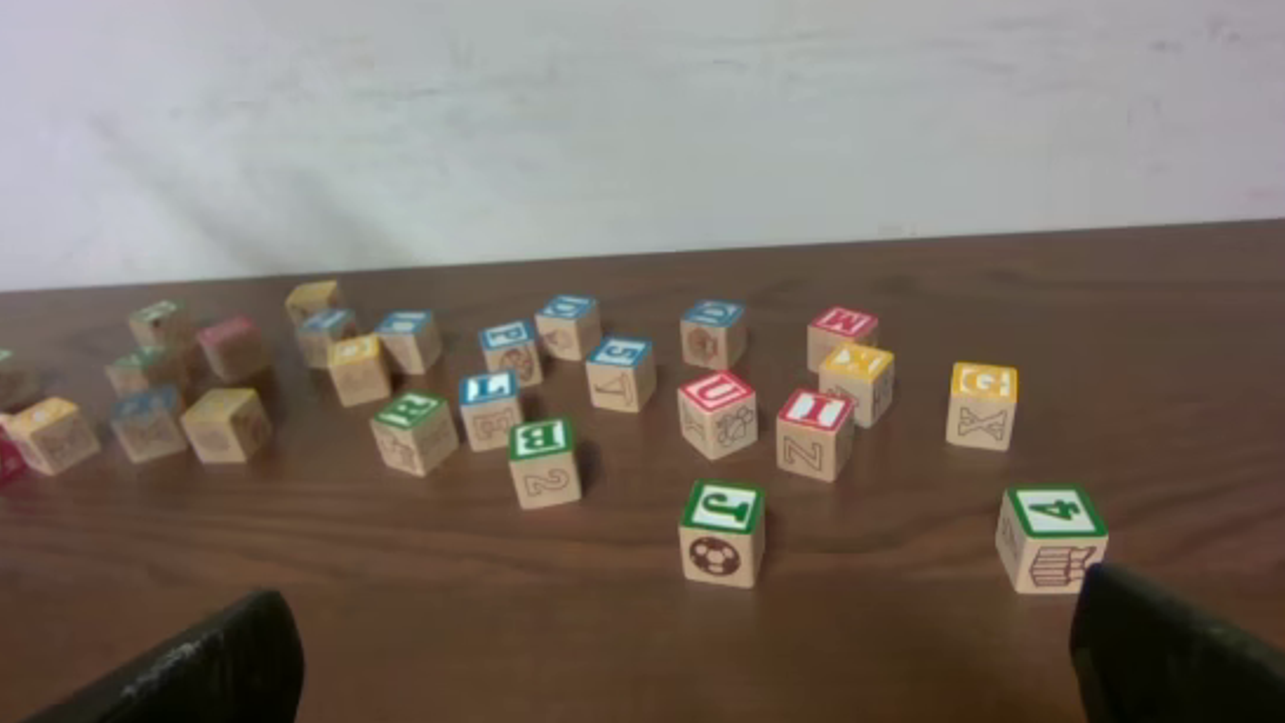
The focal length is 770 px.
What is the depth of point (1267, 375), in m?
0.406
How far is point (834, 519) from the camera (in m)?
0.345
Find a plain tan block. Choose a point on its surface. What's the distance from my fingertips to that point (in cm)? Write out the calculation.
Where the fingertips would meet: at (665, 651), depth ≈ 9.5 cm
Plain tan block: at (50, 429), depth ≈ 42.4 cm
Forward = object depth - fingertip depth = 42.4 - 9.5 = 32.9 cm
Right of the fingertips ≈ -34.6 cm
Down from the fingertips ≈ -0.2 cm
Straight-line distance = √(forward² + right² + down²) = √(32.9² + (-34.6)² + (-0.2)²) = 47.7 cm
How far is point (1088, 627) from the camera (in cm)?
9.2
